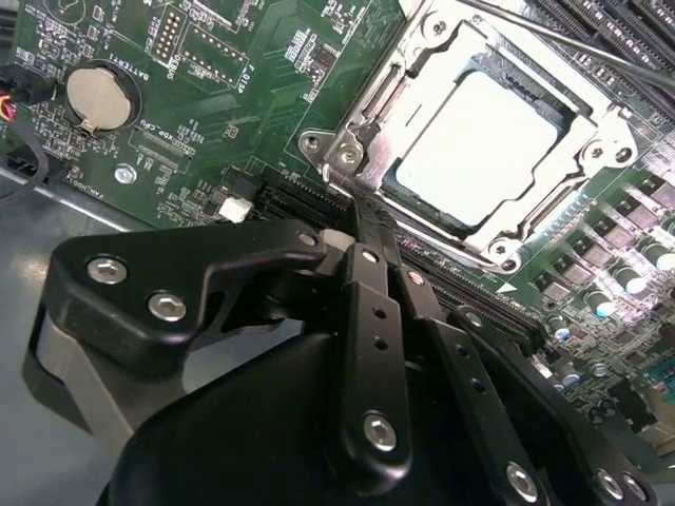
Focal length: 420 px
Query: Say whether the round coin battery seen at (98, 97) sits closer to the lens than the cpu cover seen at (496, 248) does. Yes or no?
Result: Yes.
Query: Say whether pixel (244, 219) sits closer to the lens than pixel (640, 307) does. Yes or no?
Result: Yes.
Query: Say whether pixel (518, 382) sits closer to the lens than the thin lever seen at (589, 50) does. Yes or no?
Result: Yes.
Query: Say whether pixel (69, 353) sits closer to the lens than pixel (447, 148) does. Yes or no?
Result: Yes.
Query: Say whether pixel (658, 46) sits closer to the lens than pixel (505, 238) does. Yes or no?
Result: Yes.
Query: Give me the direct distance from the cpu cover seen at (496, 248) to the thin lever seen at (589, 50). (in m) Digits only.
Result: 0.071
Query: Find the distance between pixel (505, 238) and the round coin battery seen at (98, 97). (in m) Digits only.
Result: 0.150
